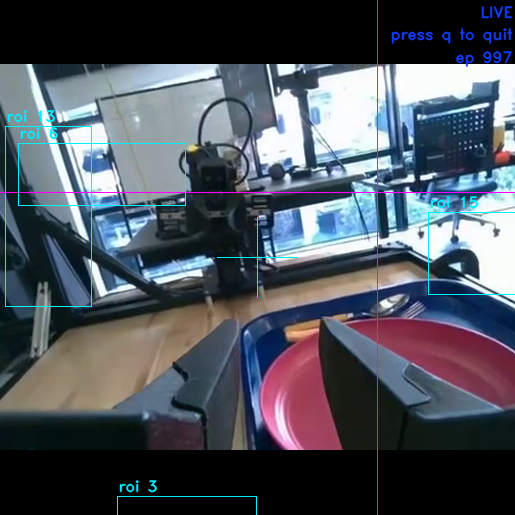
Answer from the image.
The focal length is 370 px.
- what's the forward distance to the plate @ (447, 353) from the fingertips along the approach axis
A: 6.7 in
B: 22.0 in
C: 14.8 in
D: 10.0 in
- D
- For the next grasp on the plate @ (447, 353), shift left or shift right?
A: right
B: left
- A
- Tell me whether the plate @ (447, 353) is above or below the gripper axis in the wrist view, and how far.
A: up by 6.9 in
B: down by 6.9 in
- B
